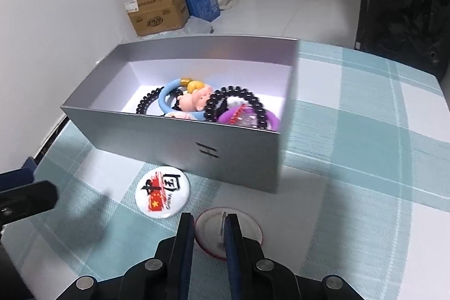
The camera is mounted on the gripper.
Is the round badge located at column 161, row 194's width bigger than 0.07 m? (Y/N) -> N
